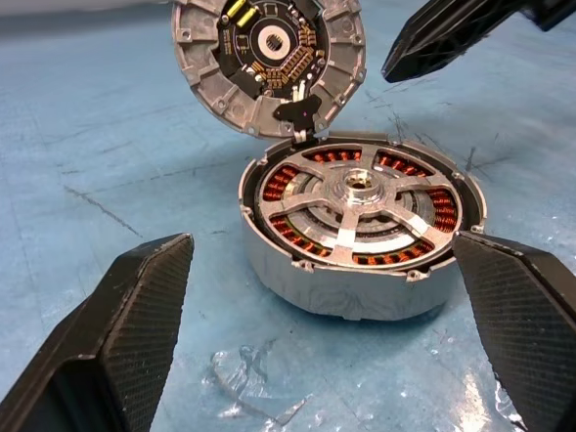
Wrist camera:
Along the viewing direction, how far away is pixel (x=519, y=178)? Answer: About 21.0 centimeters.
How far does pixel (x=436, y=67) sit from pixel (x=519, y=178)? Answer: About 7.7 centimeters.
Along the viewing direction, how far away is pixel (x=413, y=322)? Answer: About 14.2 centimeters.
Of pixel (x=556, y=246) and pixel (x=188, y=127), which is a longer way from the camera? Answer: Pixel (x=188, y=127).
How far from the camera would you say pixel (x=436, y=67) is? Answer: About 20.9 centimeters.
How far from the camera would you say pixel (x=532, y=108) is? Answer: About 27.5 centimeters.
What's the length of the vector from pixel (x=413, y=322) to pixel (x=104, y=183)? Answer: About 17.1 centimeters.
